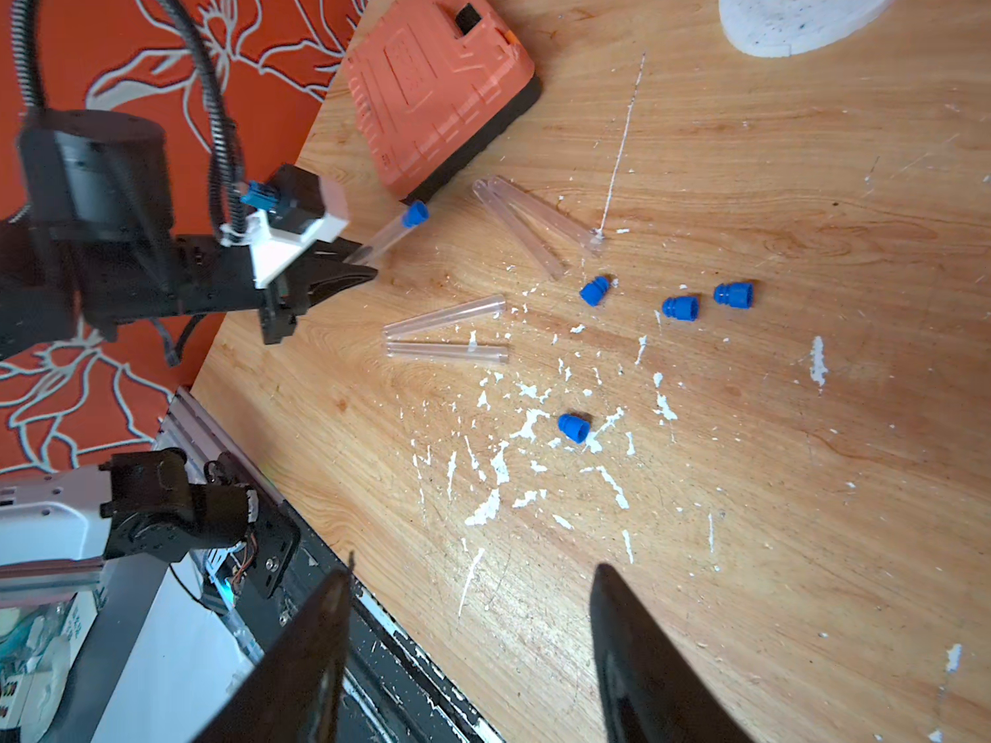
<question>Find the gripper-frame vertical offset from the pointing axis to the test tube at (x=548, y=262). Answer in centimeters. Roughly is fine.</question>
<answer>down 3</answer>
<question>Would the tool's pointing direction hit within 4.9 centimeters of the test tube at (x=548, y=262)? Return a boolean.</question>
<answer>False</answer>
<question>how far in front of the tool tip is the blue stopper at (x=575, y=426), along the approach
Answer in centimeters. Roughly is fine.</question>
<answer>20</answer>
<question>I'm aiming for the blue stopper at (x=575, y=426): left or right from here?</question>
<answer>right</answer>
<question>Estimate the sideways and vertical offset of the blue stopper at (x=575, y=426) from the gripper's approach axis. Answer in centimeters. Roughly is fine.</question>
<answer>right 7, down 11</answer>
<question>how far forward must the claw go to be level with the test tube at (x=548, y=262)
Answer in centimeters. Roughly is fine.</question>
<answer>32</answer>
